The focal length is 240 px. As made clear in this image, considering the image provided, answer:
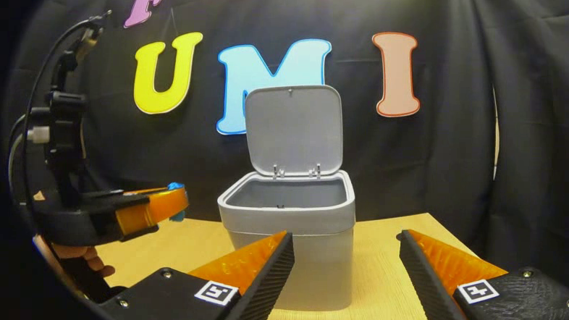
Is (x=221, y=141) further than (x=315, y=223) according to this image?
Yes

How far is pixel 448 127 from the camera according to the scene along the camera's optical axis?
1.964 feet

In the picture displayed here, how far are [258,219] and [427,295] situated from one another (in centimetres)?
24.3

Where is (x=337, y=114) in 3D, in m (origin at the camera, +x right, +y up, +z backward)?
(0.099, 0.098, -0.415)

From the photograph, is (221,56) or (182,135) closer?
(221,56)

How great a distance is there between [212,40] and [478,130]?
3.121 ft

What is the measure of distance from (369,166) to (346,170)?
7.6 cm

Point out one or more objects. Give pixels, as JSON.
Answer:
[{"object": "light wooden table", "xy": [373, 318]}]

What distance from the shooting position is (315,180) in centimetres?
45.1

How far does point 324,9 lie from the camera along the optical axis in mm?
573

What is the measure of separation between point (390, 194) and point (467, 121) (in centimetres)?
38.9

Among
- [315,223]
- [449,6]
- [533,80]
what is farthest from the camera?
[449,6]

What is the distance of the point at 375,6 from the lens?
543 mm

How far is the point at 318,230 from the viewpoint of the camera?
287 mm

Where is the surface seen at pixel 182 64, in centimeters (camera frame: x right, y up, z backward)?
(-37.2, 34.2, -66.4)

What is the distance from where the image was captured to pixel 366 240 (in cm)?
60.9

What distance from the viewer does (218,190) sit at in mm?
762

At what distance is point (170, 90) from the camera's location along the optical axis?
684 mm
